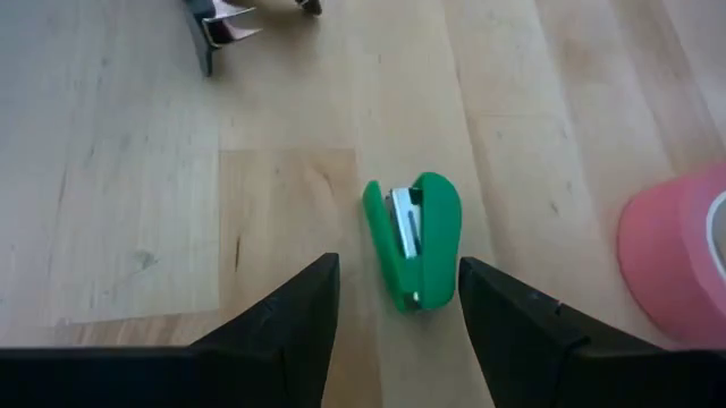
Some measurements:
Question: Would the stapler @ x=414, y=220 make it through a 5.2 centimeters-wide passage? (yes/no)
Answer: Yes

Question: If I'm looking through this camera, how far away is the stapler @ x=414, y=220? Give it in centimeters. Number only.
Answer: 10.8

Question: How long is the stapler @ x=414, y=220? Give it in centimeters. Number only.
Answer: 3.6

